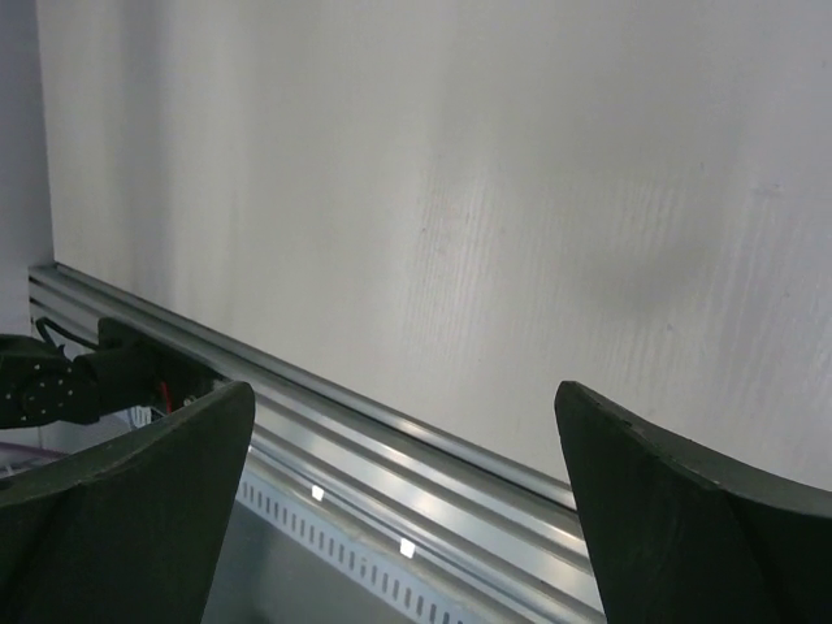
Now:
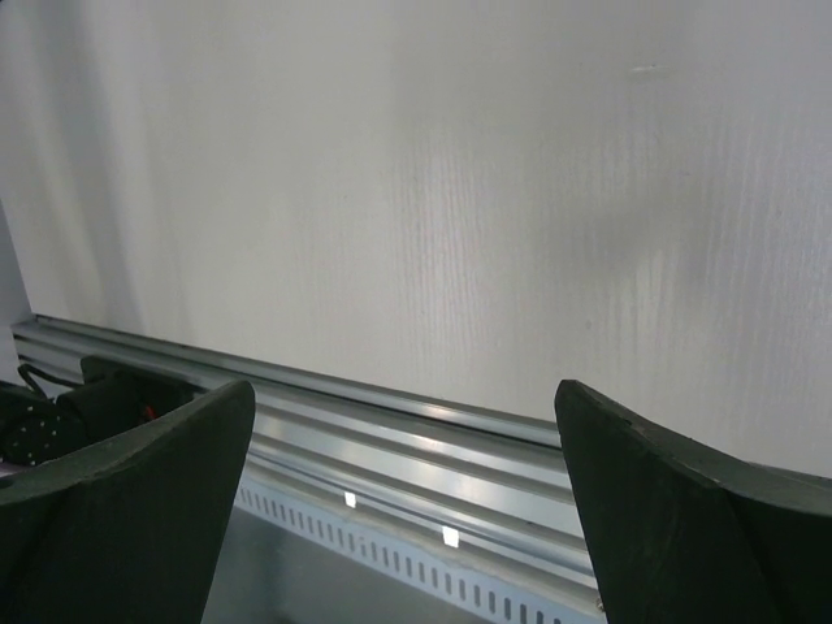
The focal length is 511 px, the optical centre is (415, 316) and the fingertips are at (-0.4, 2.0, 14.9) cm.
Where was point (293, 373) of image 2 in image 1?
[295, 371]
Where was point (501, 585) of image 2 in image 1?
[443, 599]
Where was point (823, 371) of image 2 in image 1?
out of view
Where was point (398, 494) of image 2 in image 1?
[363, 498]
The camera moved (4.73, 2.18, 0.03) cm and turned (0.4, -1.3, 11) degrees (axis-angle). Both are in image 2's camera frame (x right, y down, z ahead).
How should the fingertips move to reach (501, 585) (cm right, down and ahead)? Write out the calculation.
Match in image 1: (443, 599)
Lens distortion: small
Corrected for the turn = (443, 599) rotated by (-0.4, 1.3, -11) degrees = (509, 593)
Parallax in x = 509 - 501 = 8 px, too small to triangulate
Estimated depth: about 32.6 cm
Right of the camera: about 5.5 cm
Down from the camera: about 17.4 cm
Offset = (right, down, depth) - fingertips = (5.5, 17.4, 32.6) - (-0.4, 2.0, 14.9) = (5.9, 15.4, 17.7) cm
If I closed now, would that point be between the fingertips? no
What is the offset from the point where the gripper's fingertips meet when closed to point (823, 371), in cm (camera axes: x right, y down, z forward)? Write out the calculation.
Match in image 1: out of view, so can't triangulate
Estimated depth: about 20.6 cm
Right of the camera: about 16.7 cm
Down from the camera: about 2.2 cm
Offset = (right, down, depth) - fingertips = (16.7, 2.2, 20.6) - (-0.4, 2.0, 14.9) = (17.1, 0.2, 5.7) cm
If I closed now, would that point be between the fingertips? no
